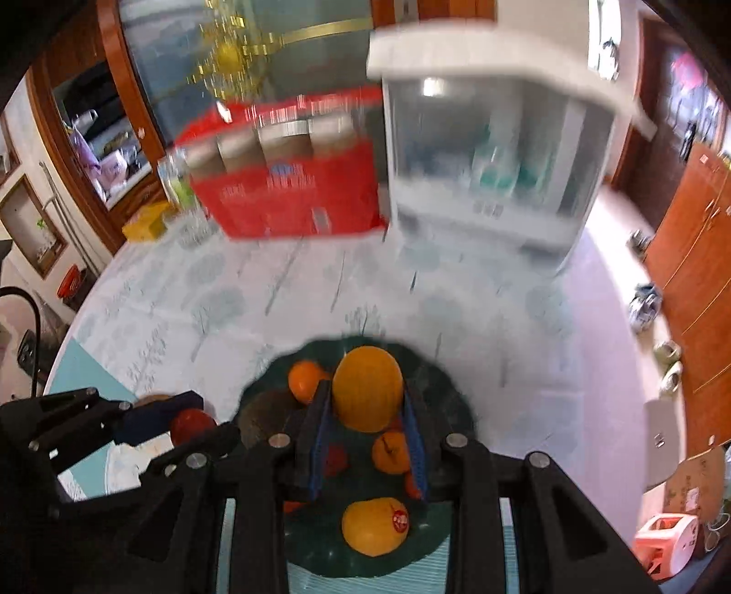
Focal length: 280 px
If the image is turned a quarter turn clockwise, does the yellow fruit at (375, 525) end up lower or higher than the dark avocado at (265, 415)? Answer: lower
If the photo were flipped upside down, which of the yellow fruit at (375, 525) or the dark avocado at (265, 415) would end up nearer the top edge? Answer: the yellow fruit
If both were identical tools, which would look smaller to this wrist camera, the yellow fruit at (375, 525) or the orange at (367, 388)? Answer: the yellow fruit
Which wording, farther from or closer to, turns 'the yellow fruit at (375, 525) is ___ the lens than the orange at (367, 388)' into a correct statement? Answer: farther from
